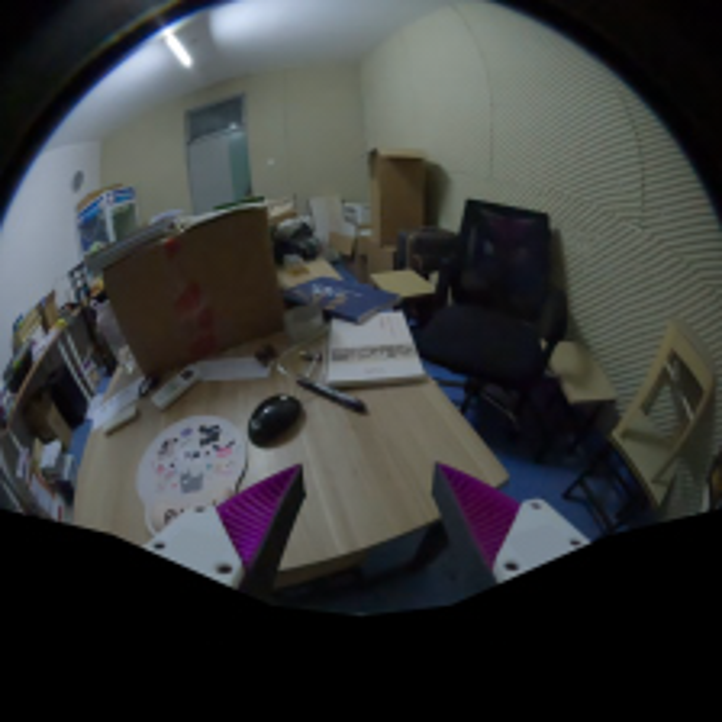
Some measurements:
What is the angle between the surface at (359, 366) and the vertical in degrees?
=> 89°.
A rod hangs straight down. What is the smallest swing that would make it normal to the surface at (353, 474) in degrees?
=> 0°.
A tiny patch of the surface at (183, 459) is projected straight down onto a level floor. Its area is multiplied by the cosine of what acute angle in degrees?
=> 1°.
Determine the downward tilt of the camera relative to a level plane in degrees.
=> 38°.
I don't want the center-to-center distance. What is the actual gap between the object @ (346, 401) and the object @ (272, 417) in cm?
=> 4.4 cm.
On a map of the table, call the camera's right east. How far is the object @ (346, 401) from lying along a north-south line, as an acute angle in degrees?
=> 53°.
